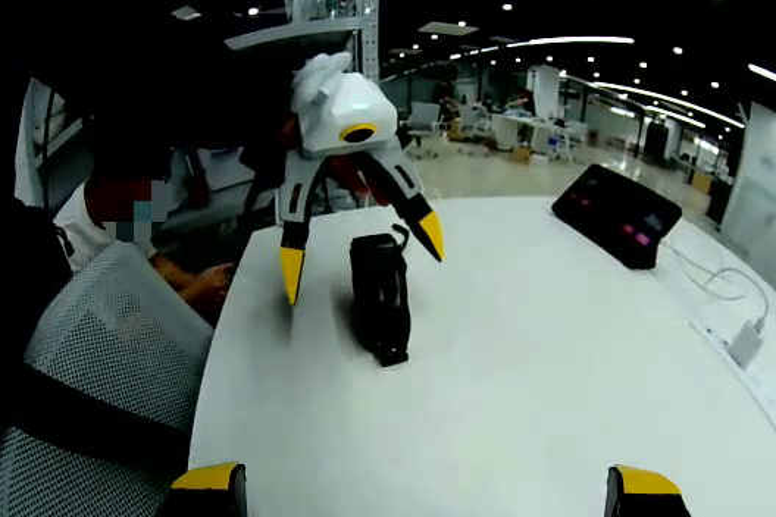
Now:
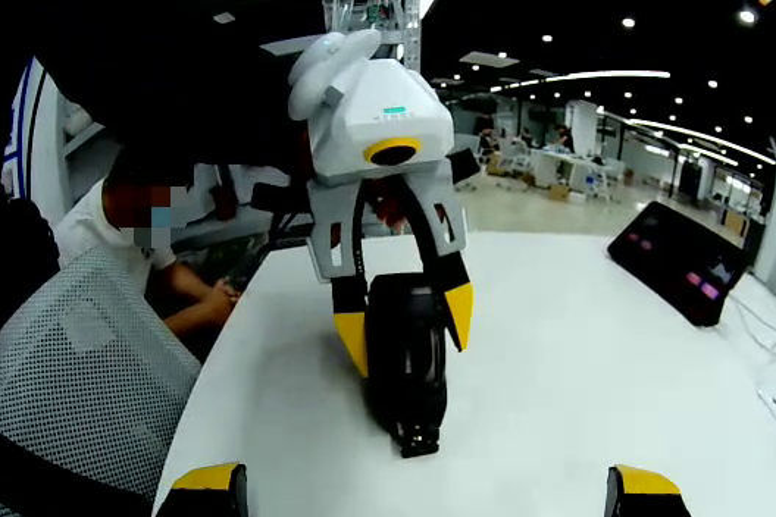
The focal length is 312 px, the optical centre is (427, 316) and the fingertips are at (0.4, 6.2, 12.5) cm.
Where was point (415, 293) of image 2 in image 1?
[382, 247]
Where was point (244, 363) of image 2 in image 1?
[247, 336]
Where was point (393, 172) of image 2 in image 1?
[357, 149]
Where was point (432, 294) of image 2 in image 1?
[396, 246]
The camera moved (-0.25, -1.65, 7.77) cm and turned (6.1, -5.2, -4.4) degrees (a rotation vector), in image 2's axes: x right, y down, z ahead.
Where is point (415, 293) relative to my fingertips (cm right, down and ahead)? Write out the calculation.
In image 1: (382, 247)
Lens distortion: too large to triangulate
Estimated depth ~ 17.9 cm
Right of the camera = (x - centre x) * depth / focal length = (415 - 427) * 17.9 / 312 = -0.7 cm
Down from the camera = (y - centre y) * depth / focal length = (293 - 316) * 17.9 / 312 = -1.3 cm
Offset = (right, down, depth) - fingertips = (-0.7, -1.3, 17.9) - (0.4, 6.2, 12.5) = (-1.1, -7.5, 5.4) cm
Between the fingers? no
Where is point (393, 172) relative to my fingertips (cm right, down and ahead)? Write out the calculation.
In image 1: (357, 149)
Lens distortion: too large to triangulate
Estimated depth ~ 17.4 cm
Right of the camera ~ -2.1 cm
Down from the camera ~ -8.7 cm
Offset = (right, down, depth) - fingertips = (-2.1, -8.7, 17.4) - (0.4, 6.2, 12.5) = (-2.5, -14.9, 4.9) cm
Between the fingers? no
